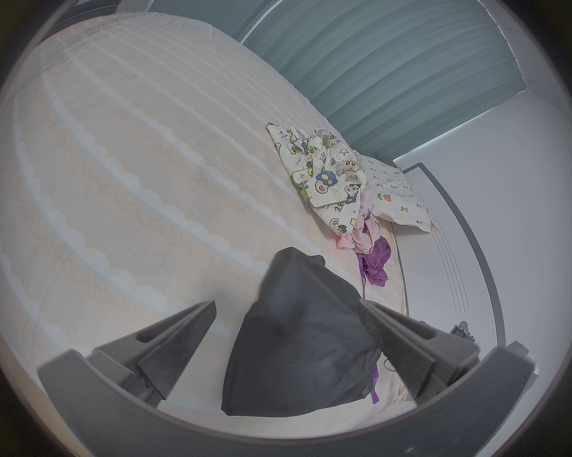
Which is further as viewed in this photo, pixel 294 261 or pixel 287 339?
pixel 294 261

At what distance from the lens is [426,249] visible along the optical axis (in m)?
0.638

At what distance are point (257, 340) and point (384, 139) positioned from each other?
1766 millimetres

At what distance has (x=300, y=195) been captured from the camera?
0.997 ft

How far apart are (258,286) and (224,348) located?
2.98 inches

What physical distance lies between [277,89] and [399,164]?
1278 millimetres

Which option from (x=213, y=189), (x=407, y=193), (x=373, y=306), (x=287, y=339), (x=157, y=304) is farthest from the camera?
(x=407, y=193)

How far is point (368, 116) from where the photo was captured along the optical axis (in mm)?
1094

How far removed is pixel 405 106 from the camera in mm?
906

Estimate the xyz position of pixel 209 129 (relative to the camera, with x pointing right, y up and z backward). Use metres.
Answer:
(-0.118, 0.153, -0.200)

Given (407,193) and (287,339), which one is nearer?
(287,339)

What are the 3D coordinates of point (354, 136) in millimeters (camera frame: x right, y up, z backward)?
(674, 895, -1292)

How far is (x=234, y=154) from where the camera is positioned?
218 mm

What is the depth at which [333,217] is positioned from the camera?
0.271 m

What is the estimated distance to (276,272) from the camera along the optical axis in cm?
17.8

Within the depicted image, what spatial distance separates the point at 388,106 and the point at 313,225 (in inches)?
59.54

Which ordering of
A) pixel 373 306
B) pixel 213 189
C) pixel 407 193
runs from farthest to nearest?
pixel 407 193 → pixel 213 189 → pixel 373 306

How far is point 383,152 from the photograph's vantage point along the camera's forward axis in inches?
52.14

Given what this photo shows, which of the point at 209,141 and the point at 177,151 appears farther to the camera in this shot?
the point at 209,141

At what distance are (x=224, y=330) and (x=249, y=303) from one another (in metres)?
0.039

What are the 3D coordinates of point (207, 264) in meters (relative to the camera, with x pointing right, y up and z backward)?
(-0.077, -0.035, -0.140)

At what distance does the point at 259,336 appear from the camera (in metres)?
0.135

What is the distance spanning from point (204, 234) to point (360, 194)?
316 mm
